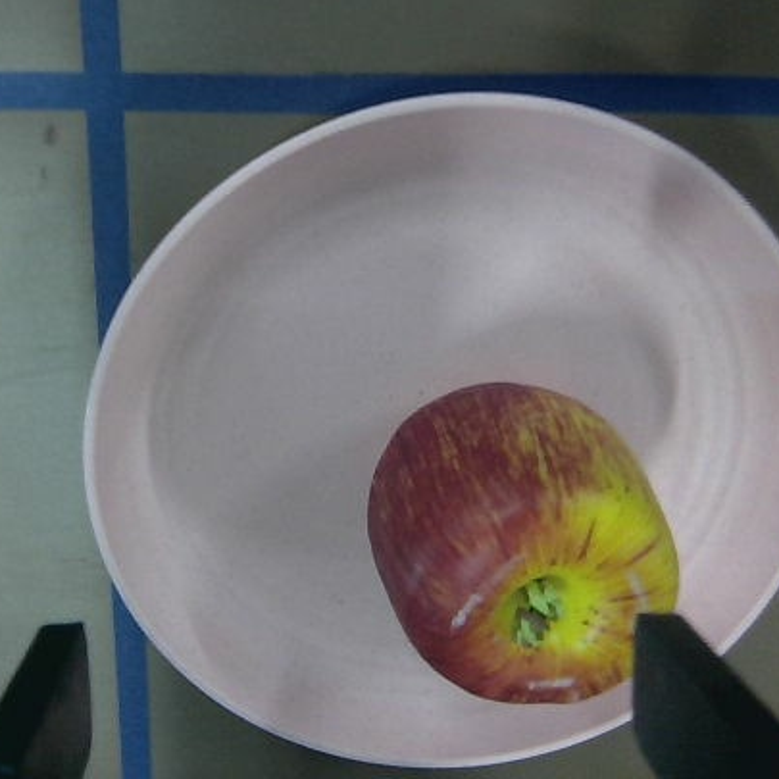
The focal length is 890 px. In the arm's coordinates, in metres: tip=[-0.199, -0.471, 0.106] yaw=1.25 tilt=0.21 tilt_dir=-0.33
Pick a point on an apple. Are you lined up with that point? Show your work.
Apple: at (520, 537)
Where the gripper would land: (327, 415)
Gap right in the image ≈ 0.038 m
Gap up in the image ≈ -0.001 m
Image right, in the arm's axes = (cos(yaw), sin(yaw)) = (cos(1.25), sin(1.25)) = (0.315, 0.949)
Image up, in the arm's axes = (-sin(yaw), cos(yaw)) = (-0.949, 0.315)
Move = gap right × image right + gap up × image up = 0.038 × (0.315, 0.949) + (-0.001) × (-0.949, 0.315) = (0.013, 0.036) m
Target = tip + move = (-0.199, -0.471) + (0.013, 0.036) = (-0.186, -0.435) m
Distance to move = √(0.013² + 0.036²) = 0.038 m
Lined up (within 0.02 m)? 0.038 ≥ 0.02, so no
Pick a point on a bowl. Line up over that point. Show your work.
Bowl: at (422, 249)
Where the gripper would land: (327, 415)
Gap right in the image ≈ 0.025 m
Gap up in the image ≈ 0.048 m
Image right, in the arm's axes = (cos(yaw), sin(yaw)) = (cos(1.25), sin(1.25)) = (0.315, 0.949)
Image up, in the arm's axes = (-sin(yaw), cos(yaw)) = (-0.949, 0.315)
Move = gap right × image right + gap up × image up = 0.025 × (0.315, 0.949) + 0.048 × (-0.949, 0.315) = (-0.038, 0.039) m
Target = tip + move = (-0.199, -0.471) + (-0.038, 0.039) = (-0.237, -0.432) m
Distance to move = √((-0.038)² + 0.039²) = 0.054 m
Lined up before moving (within 0.02 m)? 0.054 ≥ 0.02, so no
